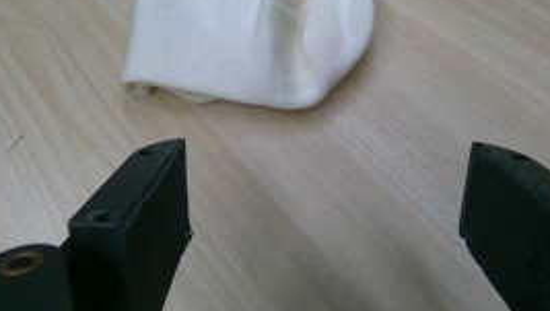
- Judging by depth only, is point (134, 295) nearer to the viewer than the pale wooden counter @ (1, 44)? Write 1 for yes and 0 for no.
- 1
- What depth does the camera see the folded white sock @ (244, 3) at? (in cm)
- Approx. 15.4 cm
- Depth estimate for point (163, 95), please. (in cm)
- Approx. 16.2 cm
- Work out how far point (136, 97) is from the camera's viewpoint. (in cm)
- Approx. 16.3 cm
